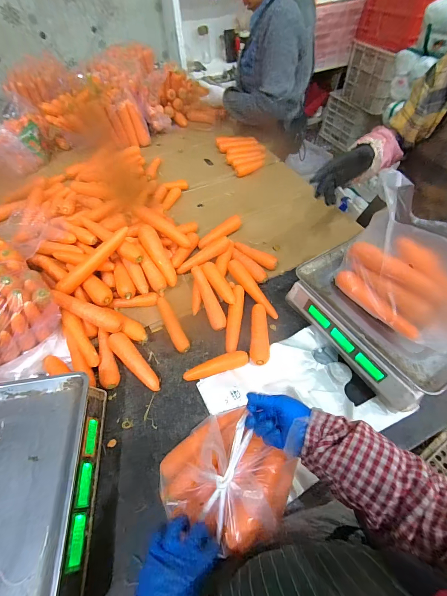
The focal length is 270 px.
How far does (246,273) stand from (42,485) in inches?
21.36

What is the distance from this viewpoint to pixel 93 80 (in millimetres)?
960

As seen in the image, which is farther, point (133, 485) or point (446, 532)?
point (133, 485)

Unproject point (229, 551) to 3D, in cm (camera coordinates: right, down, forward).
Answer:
(0.8, 31.5, 33.4)

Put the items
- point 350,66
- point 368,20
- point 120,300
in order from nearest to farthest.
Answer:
1. point 120,300
2. point 368,20
3. point 350,66

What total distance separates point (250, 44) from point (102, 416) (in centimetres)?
110.8

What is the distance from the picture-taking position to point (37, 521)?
36.2cm

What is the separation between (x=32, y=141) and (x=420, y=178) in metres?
1.255

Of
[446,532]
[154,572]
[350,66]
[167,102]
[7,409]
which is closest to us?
[446,532]

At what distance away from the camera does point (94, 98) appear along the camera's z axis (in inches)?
37.72

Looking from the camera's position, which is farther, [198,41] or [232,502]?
[198,41]

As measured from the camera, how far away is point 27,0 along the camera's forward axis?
3.900ft

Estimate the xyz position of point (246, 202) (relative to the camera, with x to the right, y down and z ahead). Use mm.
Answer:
(74, -312, 875)

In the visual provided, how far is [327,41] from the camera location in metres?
1.347

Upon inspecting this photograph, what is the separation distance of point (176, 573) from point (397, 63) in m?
1.598

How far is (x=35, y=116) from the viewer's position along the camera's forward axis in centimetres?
97.8

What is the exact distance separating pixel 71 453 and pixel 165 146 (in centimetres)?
109.3

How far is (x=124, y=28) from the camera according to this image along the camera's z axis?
1350 mm

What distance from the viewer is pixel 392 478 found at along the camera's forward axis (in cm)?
28.8

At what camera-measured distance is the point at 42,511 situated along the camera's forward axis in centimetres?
36.9

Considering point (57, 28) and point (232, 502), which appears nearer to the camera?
point (232, 502)

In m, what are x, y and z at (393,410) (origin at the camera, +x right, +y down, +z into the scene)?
(0.310, 0.204, 0.489)

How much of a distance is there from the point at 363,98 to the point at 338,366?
156.0 cm
